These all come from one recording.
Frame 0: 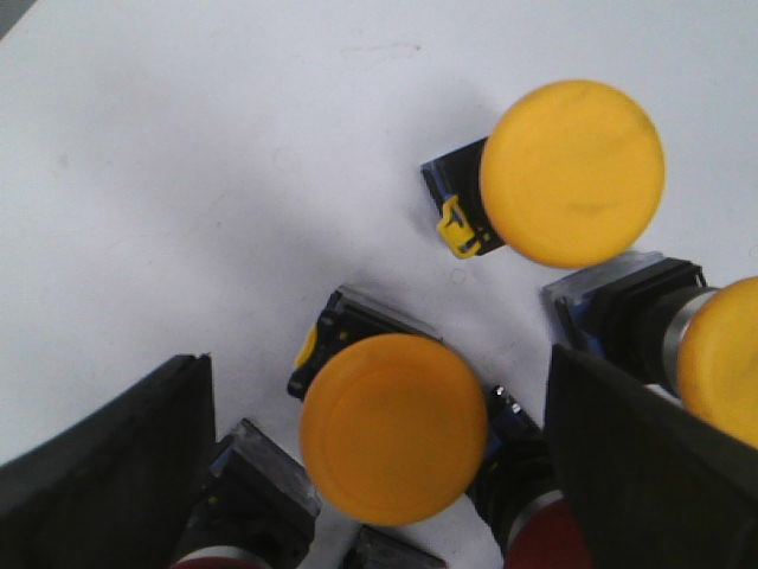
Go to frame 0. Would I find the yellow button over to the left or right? right
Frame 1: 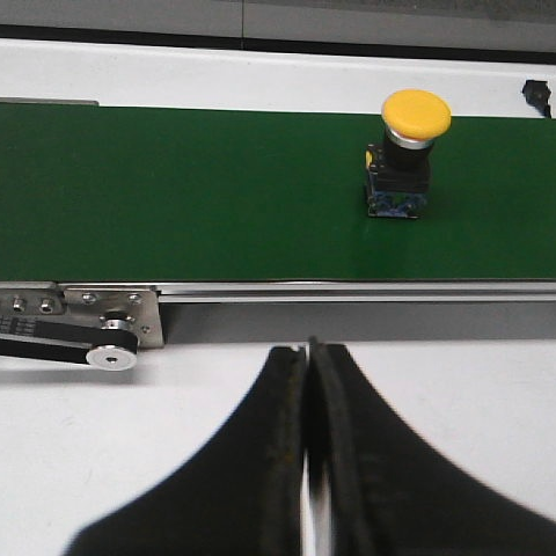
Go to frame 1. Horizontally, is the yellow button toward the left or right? right
